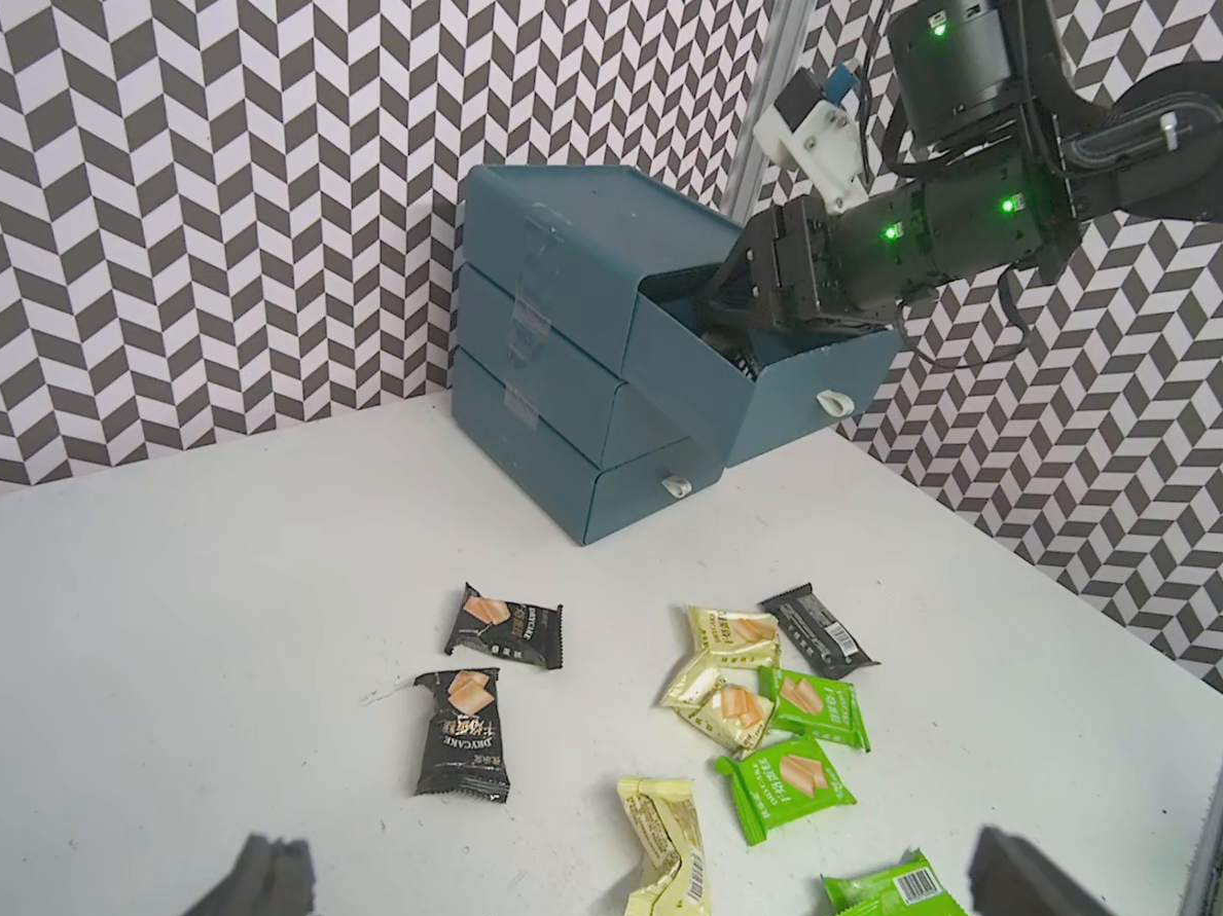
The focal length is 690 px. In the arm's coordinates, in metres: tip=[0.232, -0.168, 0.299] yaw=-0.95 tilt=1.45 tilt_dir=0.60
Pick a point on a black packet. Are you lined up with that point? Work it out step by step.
Black packet: pixel (462, 764)
Spot straight below the gripper: below the image
Offset right in the image ≈ -0.025 m
Offset up in the image ≈ 0.189 m
Image right, in the arm's axes = (cos(yaw), sin(yaw)) = (cos(-0.95), sin(-0.95)) = (0.582, -0.813)
Image up, in the arm's axes = (-sin(yaw), cos(yaw)) = (0.813, 0.582)
Move = offset right × image right + offset up × image up = -0.025 × (0.582, -0.813) + 0.189 × (0.813, 0.582) = (0.139, 0.130) m
Target = tip + move = (0.232, -0.168) + (0.139, 0.130) = (0.371, -0.038) m
Distance to move = √(0.139² + 0.130²) = 0.190 m
Lined up (within 0.02 m)? 0.190 ≥ 0.02, so no
